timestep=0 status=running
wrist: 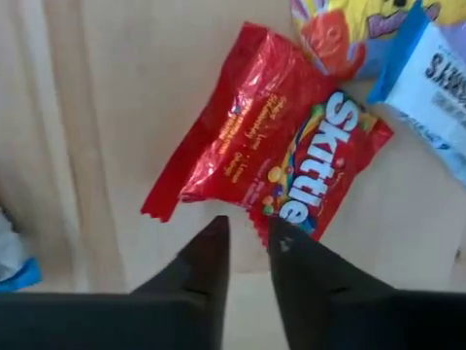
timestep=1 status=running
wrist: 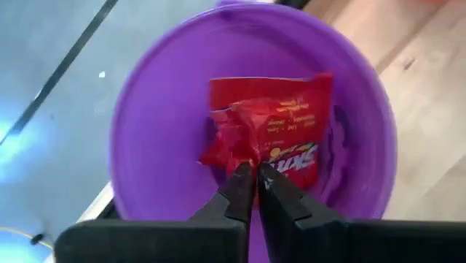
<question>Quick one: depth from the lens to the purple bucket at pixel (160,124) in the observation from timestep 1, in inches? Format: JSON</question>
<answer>{"estimate_in": 5.8}</answer>
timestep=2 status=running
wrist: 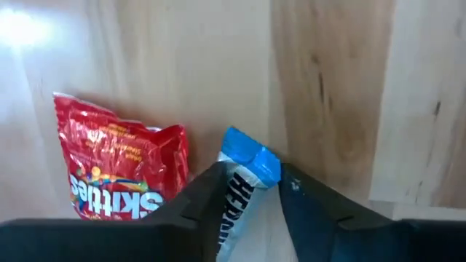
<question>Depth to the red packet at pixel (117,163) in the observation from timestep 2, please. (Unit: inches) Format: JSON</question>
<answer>{"estimate_in": 3.9}</answer>
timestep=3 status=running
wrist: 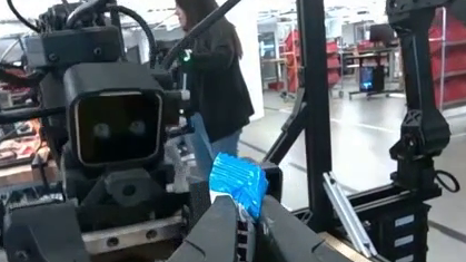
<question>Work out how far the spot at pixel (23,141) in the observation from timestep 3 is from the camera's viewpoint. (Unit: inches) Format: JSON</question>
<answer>{"estimate_in": 78.1}</answer>
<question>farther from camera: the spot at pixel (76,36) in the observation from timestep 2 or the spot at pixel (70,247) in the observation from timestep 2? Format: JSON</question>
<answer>{"estimate": "spot at pixel (76,36) in the observation from timestep 2"}</answer>
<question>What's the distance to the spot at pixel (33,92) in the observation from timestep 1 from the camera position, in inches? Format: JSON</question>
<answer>{"estimate_in": 59.5}</answer>
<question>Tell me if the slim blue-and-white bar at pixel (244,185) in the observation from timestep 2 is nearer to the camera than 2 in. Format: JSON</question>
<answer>{"estimate": false}</answer>
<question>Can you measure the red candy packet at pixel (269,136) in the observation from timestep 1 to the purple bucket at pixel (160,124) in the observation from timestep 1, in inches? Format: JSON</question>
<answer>{"estimate_in": 2.8}</answer>
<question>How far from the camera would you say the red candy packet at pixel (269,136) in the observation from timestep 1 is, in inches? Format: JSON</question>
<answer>{"estimate_in": 4.6}</answer>
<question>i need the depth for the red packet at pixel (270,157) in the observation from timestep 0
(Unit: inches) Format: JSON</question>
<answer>{"estimate_in": 4.4}</answer>
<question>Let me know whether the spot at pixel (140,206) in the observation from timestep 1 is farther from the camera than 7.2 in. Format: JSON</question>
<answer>{"estimate": false}</answer>
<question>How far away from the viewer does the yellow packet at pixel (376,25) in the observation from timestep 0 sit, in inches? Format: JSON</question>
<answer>{"estimate_in": 4.3}</answer>
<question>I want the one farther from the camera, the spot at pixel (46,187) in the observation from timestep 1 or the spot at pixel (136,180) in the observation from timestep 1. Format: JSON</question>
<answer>{"estimate": "spot at pixel (46,187) in the observation from timestep 1"}</answer>
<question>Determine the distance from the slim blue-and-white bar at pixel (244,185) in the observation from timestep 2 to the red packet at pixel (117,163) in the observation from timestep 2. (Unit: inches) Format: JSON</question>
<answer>{"estimate_in": 2.1}</answer>
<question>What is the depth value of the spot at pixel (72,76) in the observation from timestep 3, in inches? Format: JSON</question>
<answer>{"estimate_in": 7.2}</answer>
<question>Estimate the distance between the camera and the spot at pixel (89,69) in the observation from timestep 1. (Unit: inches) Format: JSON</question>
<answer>{"estimate_in": 55.4}</answer>
